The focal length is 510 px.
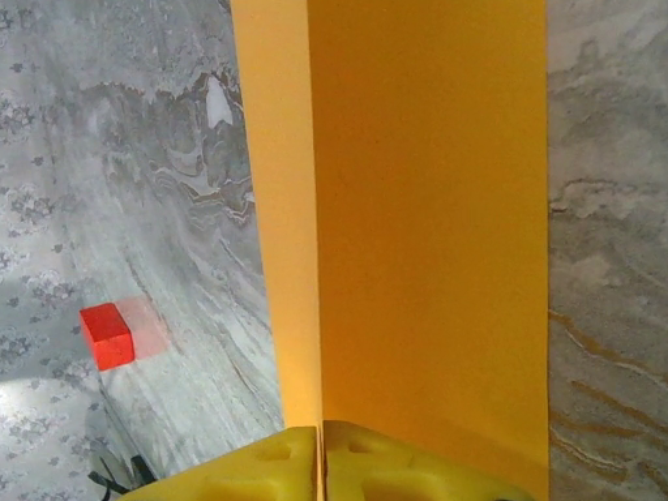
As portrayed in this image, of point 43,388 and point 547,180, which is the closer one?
point 547,180

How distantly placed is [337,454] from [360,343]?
22 mm

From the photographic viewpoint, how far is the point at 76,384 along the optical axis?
68.7 centimetres

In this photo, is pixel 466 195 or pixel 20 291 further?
pixel 20 291

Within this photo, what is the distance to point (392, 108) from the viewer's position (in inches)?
3.23

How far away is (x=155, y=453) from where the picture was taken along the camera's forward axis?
44.4 centimetres

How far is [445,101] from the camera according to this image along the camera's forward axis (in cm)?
8.0

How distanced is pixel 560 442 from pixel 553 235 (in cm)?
3.8

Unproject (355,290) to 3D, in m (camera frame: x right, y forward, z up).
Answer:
(0.004, 0.091, -0.007)

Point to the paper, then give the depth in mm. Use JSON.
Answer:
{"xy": [418, 202], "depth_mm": 85}

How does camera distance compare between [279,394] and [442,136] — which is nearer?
[442,136]

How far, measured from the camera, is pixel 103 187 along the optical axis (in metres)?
0.380

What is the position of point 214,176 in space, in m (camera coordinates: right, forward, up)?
(-0.046, 0.196, 0.029)

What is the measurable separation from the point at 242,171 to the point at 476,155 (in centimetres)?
10.8

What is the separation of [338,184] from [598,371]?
2.04 inches

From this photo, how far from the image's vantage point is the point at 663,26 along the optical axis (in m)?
0.065

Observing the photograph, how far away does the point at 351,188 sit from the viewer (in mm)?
87

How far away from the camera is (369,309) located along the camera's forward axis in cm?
9.1
